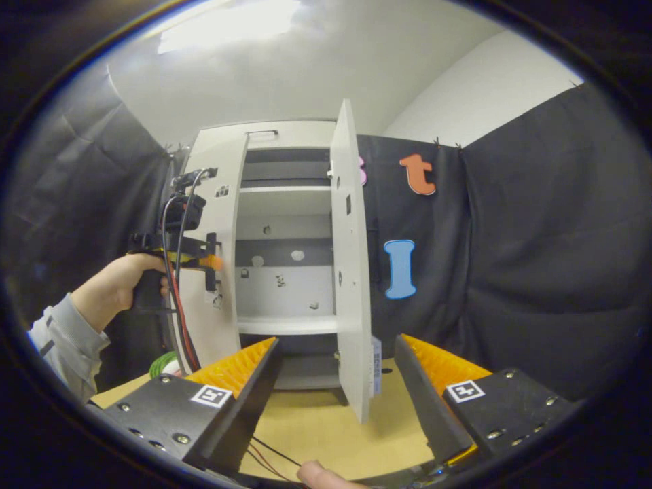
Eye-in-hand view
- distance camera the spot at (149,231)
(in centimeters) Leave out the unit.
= 85.9
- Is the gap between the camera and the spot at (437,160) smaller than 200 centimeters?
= yes
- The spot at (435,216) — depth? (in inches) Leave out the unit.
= 37.3
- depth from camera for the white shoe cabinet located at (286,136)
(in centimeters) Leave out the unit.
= 58.9
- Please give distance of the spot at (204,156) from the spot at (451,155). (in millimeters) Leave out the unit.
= 1227
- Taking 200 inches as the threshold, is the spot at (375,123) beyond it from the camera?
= no
